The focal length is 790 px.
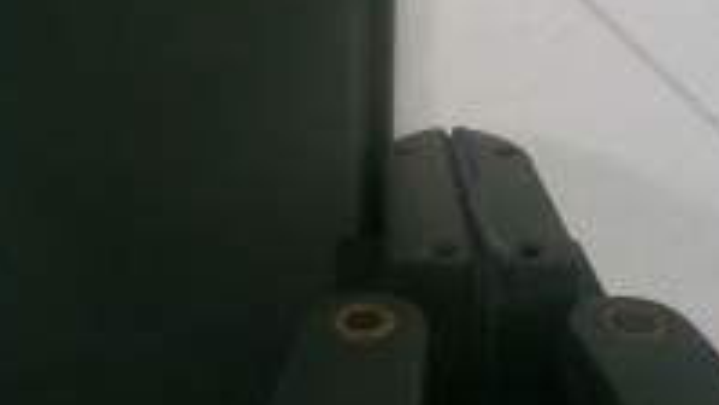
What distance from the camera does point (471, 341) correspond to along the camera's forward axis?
0.247 ft

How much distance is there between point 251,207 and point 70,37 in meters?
0.034

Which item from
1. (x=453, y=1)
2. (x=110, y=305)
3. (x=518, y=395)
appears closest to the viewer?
(x=518, y=395)

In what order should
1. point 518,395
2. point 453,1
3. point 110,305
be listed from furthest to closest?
point 453,1, point 110,305, point 518,395

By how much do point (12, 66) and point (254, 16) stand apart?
0.034 m

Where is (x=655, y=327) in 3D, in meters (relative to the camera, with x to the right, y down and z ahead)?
(0.027, 0.011, 0.071)

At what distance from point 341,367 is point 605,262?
0.057 metres

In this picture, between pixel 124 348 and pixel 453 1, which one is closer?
pixel 124 348

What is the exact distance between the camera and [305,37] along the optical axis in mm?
97

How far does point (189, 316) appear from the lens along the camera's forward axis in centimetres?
9.5

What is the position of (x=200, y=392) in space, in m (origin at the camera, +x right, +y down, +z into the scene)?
(-0.019, 0.022, 0.094)

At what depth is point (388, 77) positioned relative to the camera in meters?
0.100

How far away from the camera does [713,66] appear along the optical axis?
0.110m

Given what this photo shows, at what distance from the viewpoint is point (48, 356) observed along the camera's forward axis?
9.7 centimetres

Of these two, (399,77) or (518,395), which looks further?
(399,77)

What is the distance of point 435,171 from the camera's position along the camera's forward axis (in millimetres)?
90

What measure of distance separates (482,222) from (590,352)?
18 mm

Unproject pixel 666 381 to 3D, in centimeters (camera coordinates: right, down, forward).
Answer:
(2.5, 1.4, 6.3)

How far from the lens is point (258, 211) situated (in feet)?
0.313

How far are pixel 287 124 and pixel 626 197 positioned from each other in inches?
1.93

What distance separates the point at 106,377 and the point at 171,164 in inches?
1.05

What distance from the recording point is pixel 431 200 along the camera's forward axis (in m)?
0.084
